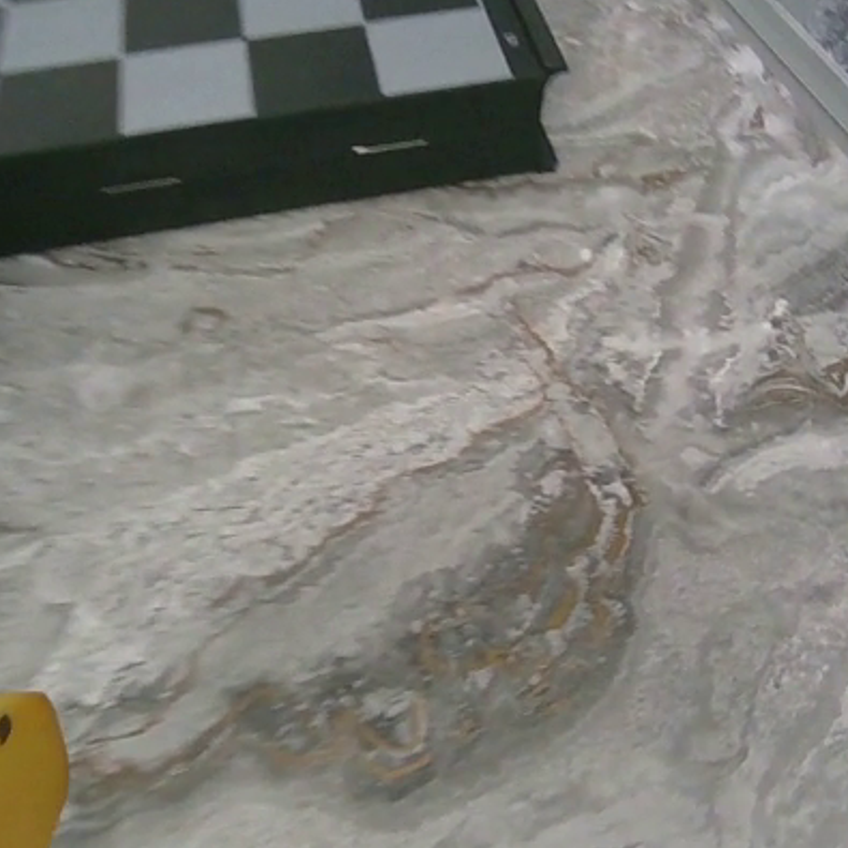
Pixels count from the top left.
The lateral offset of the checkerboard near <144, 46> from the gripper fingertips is 0.105 m left.
